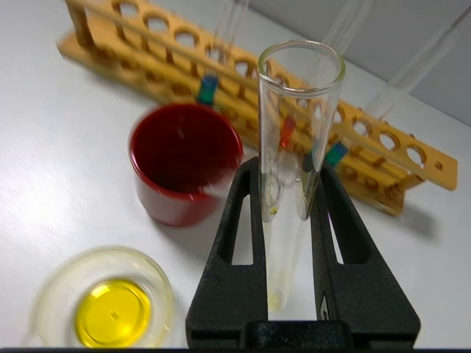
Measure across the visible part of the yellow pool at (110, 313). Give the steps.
True size ≈ 5.6 cm
Edge pixels: (75, 313), (151, 313)
Apparent size = 151 − 75 = 76 px
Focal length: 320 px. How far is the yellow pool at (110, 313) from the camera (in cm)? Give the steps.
Distance = focal length × true size ÷ apparent size = 320 × 5.6 ÷ 76 = 23.6 cm
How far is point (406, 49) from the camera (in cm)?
42.8
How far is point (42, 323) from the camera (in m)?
0.211
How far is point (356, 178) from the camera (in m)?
0.362
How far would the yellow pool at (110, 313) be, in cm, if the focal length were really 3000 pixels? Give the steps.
Distance = focal length × true size ÷ apparent size = 3000 × 5.6 ÷ 76 = 221.1 cm
